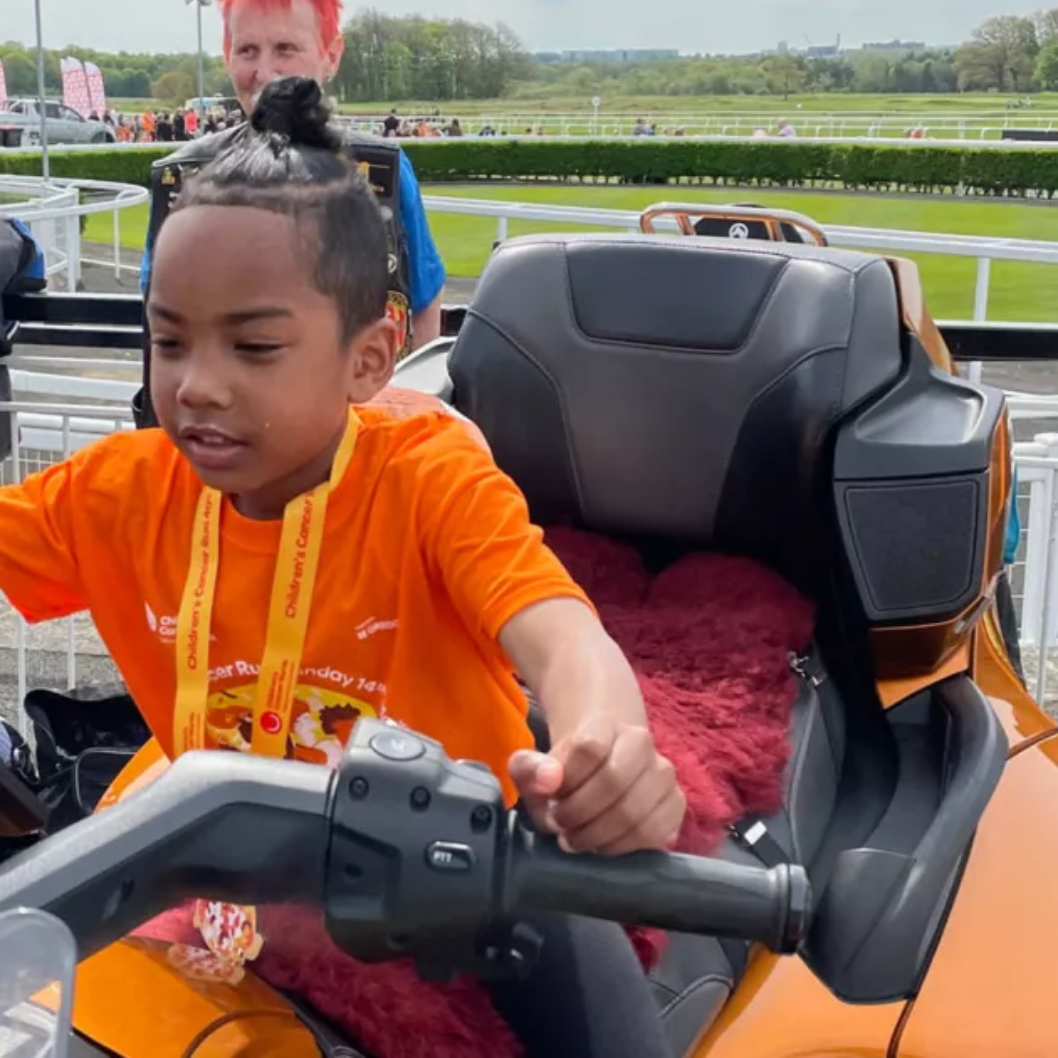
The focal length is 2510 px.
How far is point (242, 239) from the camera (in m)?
1.43
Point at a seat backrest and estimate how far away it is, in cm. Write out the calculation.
Location: (675, 383)
Endpoints: (450, 368), (887, 387)
Span in pixels = sqrt((887 - 450)**2 + (387 - 368)**2) = 437 px
True span ~ 33.4 cm
Distance = focal length * true span / span in pixels = 2510 * 33.4 / 437 = 191.8 cm
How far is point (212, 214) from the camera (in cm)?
143.8
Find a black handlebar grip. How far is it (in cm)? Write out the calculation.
Location: (659, 890)
Endpoints: (509, 872), (806, 911)
Span in pixels = sqrt((806 - 509)**2 + (911 - 872)**2) = 300 px
True span ~ 13.0 cm
Distance = focal length * true span / span in pixels = 2510 * 13.0 / 300 = 108.8 cm
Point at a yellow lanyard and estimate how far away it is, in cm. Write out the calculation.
Location: (277, 612)
Endpoints: (199, 748), (350, 413)
Span in pixels = sqrt((350 - 199)**2 + (748 - 413)**2) = 367 px
True span ~ 21.8 cm
Distance = focal length * true span / span in pixels = 2510 * 21.8 / 367 = 149.1 cm
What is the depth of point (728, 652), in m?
1.84
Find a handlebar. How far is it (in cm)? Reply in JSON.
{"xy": [373, 862], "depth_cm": 106.3}
